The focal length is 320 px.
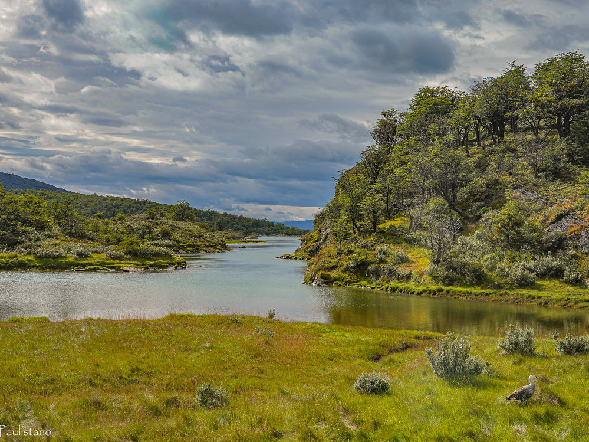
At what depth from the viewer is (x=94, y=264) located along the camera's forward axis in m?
73.8

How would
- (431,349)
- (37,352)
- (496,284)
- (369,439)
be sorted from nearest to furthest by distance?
(369,439) < (431,349) < (37,352) < (496,284)

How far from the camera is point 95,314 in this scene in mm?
31656

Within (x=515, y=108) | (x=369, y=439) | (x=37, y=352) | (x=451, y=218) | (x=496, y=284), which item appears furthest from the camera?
(x=515, y=108)

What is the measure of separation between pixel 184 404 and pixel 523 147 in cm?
7543

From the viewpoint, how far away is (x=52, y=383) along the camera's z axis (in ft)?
37.1

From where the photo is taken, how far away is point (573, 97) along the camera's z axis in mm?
58862

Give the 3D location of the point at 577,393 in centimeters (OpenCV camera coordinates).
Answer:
(703, 429, 779)

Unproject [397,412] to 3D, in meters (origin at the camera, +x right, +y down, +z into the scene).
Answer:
(2.53, 4.71, 7.84)

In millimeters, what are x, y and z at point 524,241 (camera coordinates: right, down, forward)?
(32701, 2872, 44831)

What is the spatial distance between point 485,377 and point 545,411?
3.16 meters

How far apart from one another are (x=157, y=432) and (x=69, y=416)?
294 cm

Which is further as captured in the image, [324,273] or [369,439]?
[324,273]

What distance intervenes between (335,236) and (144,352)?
65.1 m

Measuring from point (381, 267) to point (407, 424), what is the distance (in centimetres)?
4891

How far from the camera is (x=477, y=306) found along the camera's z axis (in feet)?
117

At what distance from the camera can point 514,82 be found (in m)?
71.3

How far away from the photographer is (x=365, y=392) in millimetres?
9910

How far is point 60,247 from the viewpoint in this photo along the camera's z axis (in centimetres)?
7826

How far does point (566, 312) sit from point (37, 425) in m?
39.9

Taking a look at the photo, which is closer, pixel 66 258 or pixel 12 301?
pixel 12 301

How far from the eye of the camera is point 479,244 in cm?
4866

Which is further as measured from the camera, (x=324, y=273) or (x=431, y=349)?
(x=324, y=273)
